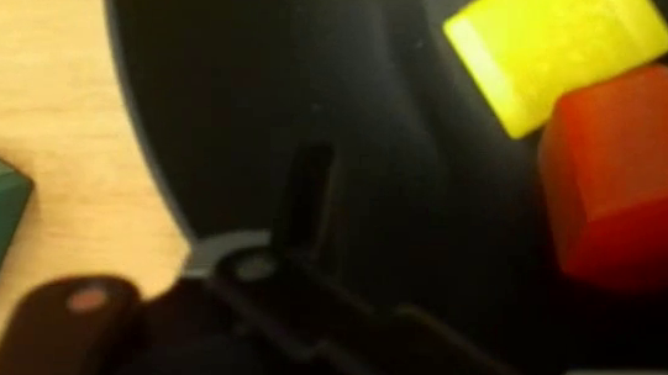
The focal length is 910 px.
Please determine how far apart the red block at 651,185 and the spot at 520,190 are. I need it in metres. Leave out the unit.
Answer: 0.045
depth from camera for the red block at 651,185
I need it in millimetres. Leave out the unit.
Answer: 145
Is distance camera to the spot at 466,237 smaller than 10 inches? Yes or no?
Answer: Yes.
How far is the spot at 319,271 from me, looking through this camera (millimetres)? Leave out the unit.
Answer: 123
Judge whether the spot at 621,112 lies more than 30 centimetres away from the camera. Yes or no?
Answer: No.
